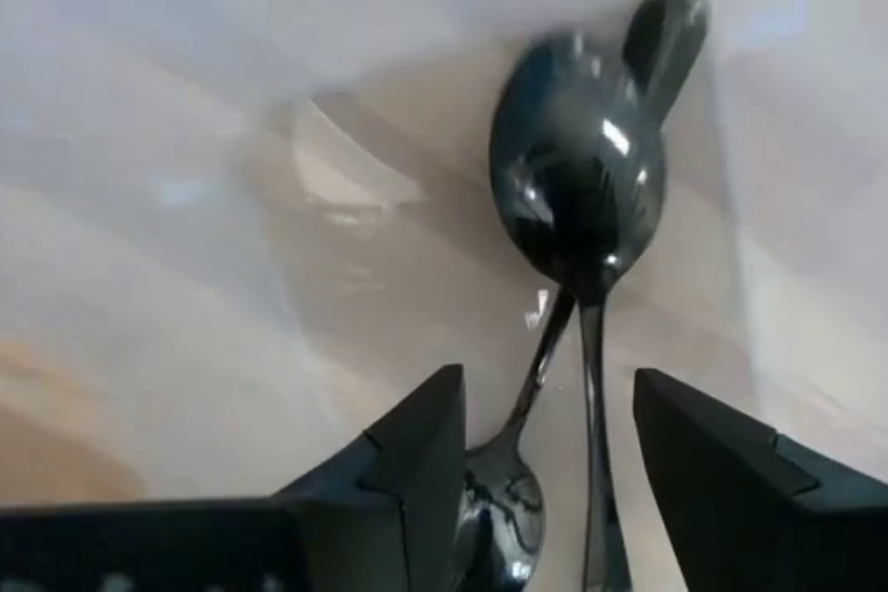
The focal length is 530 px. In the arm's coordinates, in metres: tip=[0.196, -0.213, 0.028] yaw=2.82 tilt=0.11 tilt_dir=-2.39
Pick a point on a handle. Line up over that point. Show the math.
Handle: at (670, 58)
Spot straight below the gripper: (544, 325)
Gap right in the picture ≈ 0.028 m
Gap up in the picture ≈ 0.068 m
Picture right, in the arm's axes = (cos(yaw), sin(yaw)) = (cos(2.82), sin(2.82)) = (-0.949, 0.316)
Picture up, in the arm's axes = (-sin(yaw), cos(yaw)) = (-0.316, -0.949)
Move = gap right × picture right + gap up × picture up = 0.028 × (-0.949, 0.316) + 0.068 × (-0.316, -0.949) = (-0.048, -0.056) m
New position = tip + move = (0.196, -0.213) + (-0.048, -0.056) = (0.148, -0.269) m
Length of the move = √((-0.048)² + (-0.056)²) = 0.074 m
Lined up before the move (within 0.02 m)? 0.074 ≥ 0.02, so no
